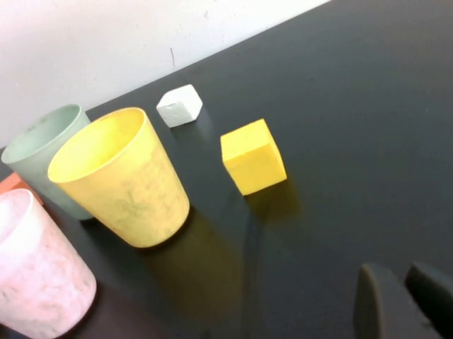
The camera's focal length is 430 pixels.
Ranked by vertical place in the image, with rank 1 nearest the top edge, which of the green cup near (23, 155) or the pink cup near (47, 284) has the higher-numbered rank?
the pink cup

Suppose a gust pushed the green cup near (23, 155) rightward in the camera's view. Would that bring it nearer to the yellow cup near (114, 167) side to side?
yes

Which direction, left or right, in the image should the yellow cup near (114, 167) be carried to place it onto the green cup near (23, 155)?
left

Trimming the image from the bottom edge upward, which of the pink cup near (47, 284) or the yellow cup near (114, 167) stays visible longer?
the yellow cup

